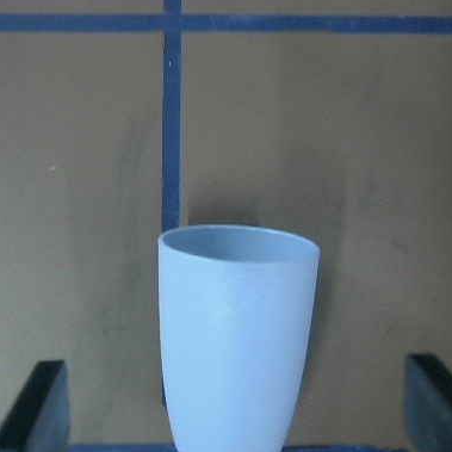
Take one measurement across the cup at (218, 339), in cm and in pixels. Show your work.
Physical size ≈ 6.9 cm
Opposite edges: (160, 339), (308, 339)
Size in pixels = 308 - 160 = 148 px
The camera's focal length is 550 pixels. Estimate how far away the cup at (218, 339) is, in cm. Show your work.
Depth = focal length × physical size / size in pixels = 550 × 6.9 / 148 = 25.6 cm
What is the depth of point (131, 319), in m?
0.304
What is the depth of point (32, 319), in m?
0.303
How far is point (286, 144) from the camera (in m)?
0.305
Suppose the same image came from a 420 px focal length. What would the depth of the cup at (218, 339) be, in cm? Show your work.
Depth = focal length × physical size / size in pixels = 420 × 6.9 / 148 = 19.6 cm
